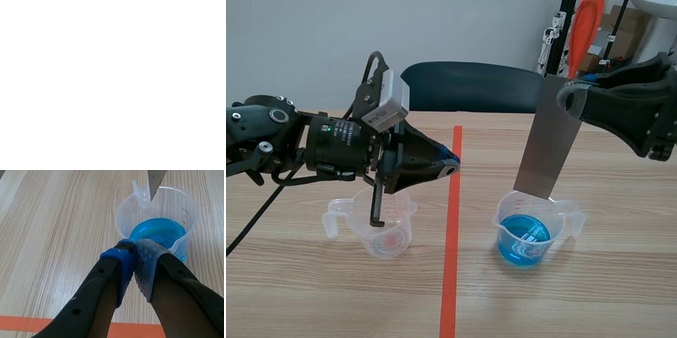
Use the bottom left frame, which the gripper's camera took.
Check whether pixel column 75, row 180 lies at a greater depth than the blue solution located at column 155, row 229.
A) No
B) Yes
B
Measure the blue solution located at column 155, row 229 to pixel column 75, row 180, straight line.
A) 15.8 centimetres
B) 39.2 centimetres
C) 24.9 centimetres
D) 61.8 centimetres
C
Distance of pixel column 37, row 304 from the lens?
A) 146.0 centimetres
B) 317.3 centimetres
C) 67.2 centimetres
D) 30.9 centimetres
D
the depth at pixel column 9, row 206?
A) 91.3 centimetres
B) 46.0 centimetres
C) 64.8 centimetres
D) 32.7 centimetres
B
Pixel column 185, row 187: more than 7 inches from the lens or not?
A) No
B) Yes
B
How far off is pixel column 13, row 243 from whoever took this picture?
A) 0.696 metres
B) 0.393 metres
B
